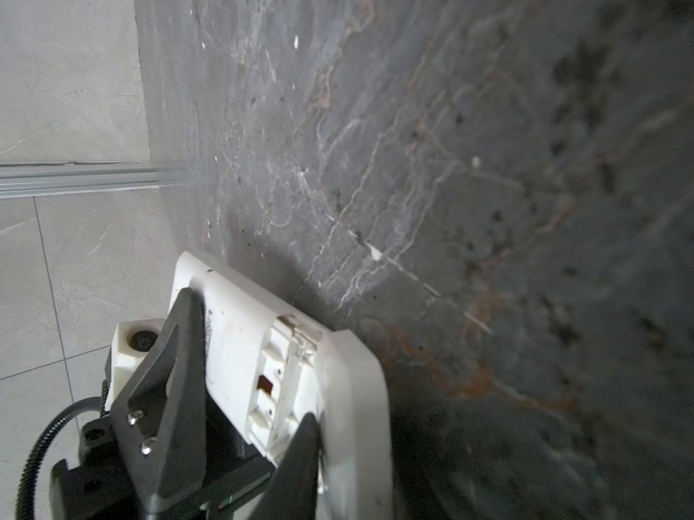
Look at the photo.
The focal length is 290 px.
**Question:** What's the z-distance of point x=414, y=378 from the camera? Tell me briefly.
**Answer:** It's about 3.2 inches away.

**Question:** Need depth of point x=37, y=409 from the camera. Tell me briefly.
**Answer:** Close to 16.3 inches.

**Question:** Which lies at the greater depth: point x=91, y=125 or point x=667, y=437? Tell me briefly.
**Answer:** That's point x=91, y=125.

